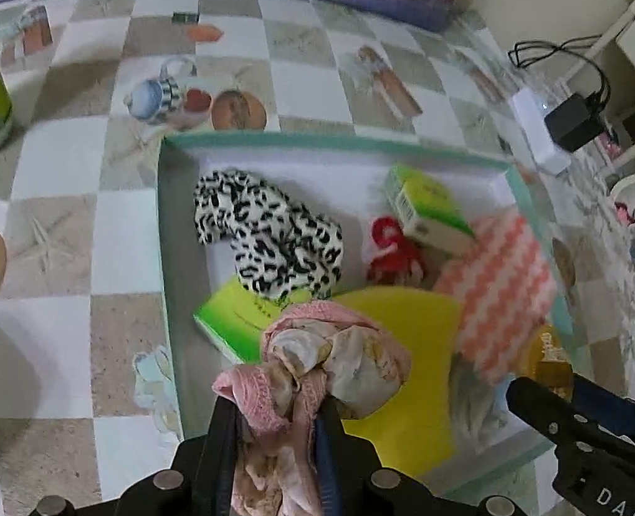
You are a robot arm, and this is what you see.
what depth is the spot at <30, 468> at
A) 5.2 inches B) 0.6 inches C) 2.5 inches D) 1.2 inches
A) 5.2 inches
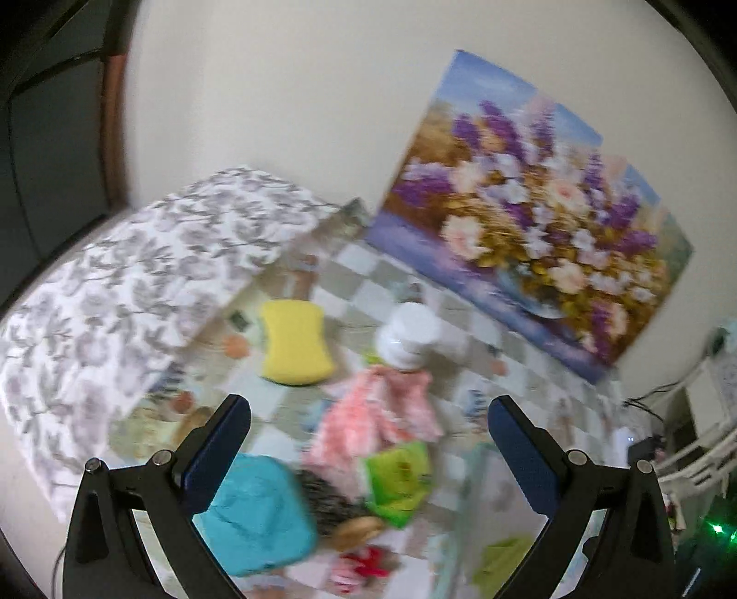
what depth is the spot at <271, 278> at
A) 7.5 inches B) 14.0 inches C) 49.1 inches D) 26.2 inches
B) 14.0 inches
